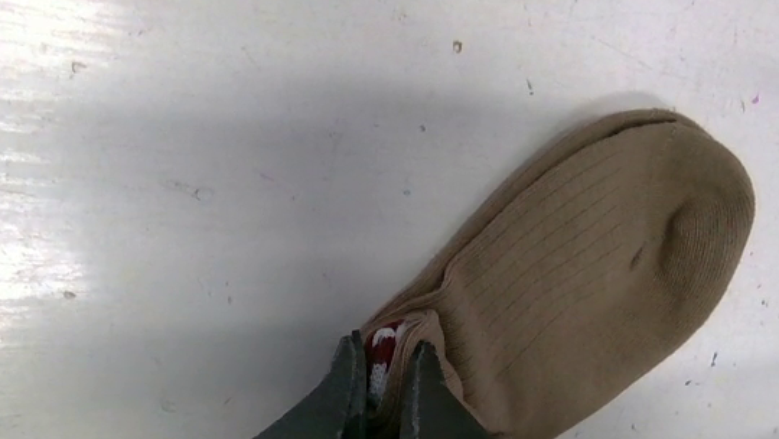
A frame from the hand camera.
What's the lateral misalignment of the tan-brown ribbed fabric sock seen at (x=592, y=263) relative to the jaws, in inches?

Looks like 2.4 in to the right.

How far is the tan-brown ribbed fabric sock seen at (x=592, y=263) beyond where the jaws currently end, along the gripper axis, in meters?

Roughly 0.040 m ahead of the tips.

